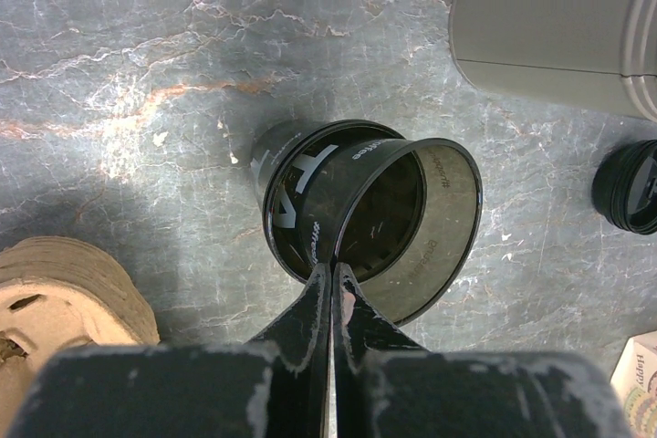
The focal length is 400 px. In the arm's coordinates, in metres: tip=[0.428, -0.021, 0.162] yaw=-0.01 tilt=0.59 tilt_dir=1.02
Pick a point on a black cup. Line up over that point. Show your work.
Black cup: at (378, 212)
Spot straight below the gripper: (321, 254)
Offset right in the picture ≈ 0.043 m
Offset up in the picture ≈ -0.002 m
Picture right, in the arm's axes = (cos(yaw), sin(yaw)) = (cos(-0.01), sin(-0.01)) = (1.000, -0.010)
Picture up, in the arm's axes = (-sin(yaw), cos(yaw)) = (0.010, 1.000)
Move = offset right * picture right + offset up * picture up = 0.043 * (1.000, -0.010) + (-0.002) * (0.010, 1.000) = (0.043, -0.002) m
New position = tip + move = (0.428, -0.021) + (0.043, -0.002) = (0.471, -0.023) m
Distance to move = sqrt(0.043^2 + (-0.002)^2) = 0.043 m
Lined up to begin with (within 0.02 m)? 0.043 >= 0.02, so no
